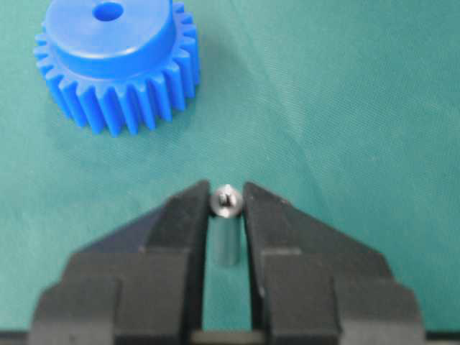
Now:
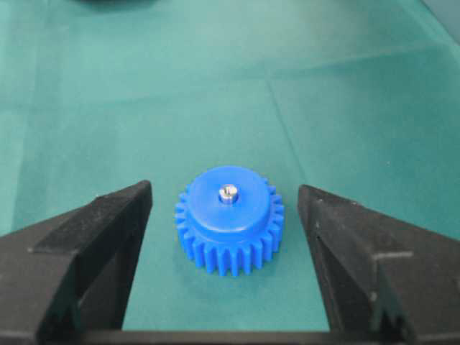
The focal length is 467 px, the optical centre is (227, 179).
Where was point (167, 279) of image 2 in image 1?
[34, 148]
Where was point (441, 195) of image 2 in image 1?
[416, 13]
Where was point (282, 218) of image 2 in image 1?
[193, 41]
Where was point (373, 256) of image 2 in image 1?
on the gripper
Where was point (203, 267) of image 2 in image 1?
[86, 124]
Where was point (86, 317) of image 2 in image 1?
on the gripper
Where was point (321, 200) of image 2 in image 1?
on the gripper
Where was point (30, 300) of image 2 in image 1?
on the gripper
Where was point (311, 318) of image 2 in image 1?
[243, 177]
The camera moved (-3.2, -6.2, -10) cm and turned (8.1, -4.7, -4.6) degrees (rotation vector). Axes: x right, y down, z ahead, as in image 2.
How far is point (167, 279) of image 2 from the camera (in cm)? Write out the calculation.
In image 1: (34, 148)
Lens distortion: small
With the camera's turn undone = (34, 148) rotated by (-8.1, 4.7, 4.6) degrees = (78, 201)
Disparity in x = 78 - 167 = -89 px
Pixels from centre = 78 - 227 = -149 px
Depth = (focal length * move right - pixels from centre * move ahead) / disparity = (467 * (-3.2) - (-149) * (-10)) / (-89) = (-1494.4 - 1490) / (-89) = -2984.4 / (-89) = 33.5 cm
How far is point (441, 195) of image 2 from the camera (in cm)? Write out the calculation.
In image 1: (416, 13)
Lens distortion: small
With the camera's turn undone = (416, 13) rotated by (-8.1, 4.7, 4.6) degrees = (464, 96)
Disparity in y = 96 - 195 = -99 px
Pixels from centre = 96 - 179 = -83 px
Depth = (focal length * move down - pixels from centre * move ahead) / disparity = (467 * (-6.2) - (-83) * (-10)) / (-99) = (-2895.4 - 830) / (-99) = -3725.4 / (-99) = 37.6 cm
